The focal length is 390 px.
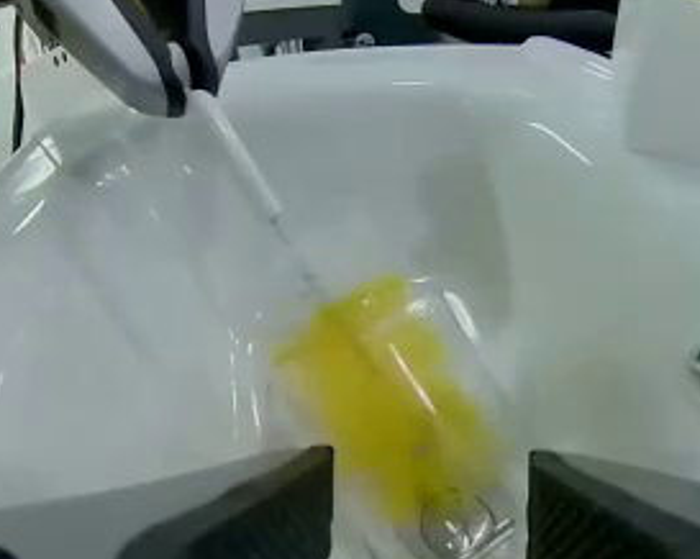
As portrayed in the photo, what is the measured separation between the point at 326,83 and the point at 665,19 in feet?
0.636

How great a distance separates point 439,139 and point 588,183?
3.76 inches

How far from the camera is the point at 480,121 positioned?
0.212 metres

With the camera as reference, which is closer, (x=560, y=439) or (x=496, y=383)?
(x=560, y=439)

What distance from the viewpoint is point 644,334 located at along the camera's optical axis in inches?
4.71

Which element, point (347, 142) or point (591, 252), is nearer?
point (591, 252)

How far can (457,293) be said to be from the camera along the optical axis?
215 millimetres

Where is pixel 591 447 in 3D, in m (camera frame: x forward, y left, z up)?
(0.135, -0.099, -0.073)

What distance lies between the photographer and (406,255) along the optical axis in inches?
8.78

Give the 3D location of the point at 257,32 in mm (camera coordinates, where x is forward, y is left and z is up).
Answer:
(887, 255, 617)

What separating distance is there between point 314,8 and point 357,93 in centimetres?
82.5

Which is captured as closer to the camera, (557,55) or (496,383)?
(496,383)

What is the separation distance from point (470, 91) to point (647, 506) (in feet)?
0.756

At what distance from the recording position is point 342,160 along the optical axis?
0.223 metres

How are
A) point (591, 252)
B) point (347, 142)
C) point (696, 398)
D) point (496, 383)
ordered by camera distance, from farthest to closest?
point (347, 142), point (496, 383), point (591, 252), point (696, 398)

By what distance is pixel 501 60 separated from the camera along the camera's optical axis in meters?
0.257

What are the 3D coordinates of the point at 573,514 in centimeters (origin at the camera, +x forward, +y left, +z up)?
(7.4, -5.1, -5.8)

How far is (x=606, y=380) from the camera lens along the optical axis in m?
0.133

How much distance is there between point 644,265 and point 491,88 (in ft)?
0.499

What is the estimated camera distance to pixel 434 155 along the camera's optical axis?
221mm

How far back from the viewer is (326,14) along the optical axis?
843 millimetres

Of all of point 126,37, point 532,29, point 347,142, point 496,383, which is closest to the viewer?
point 126,37

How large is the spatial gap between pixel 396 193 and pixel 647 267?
144 mm
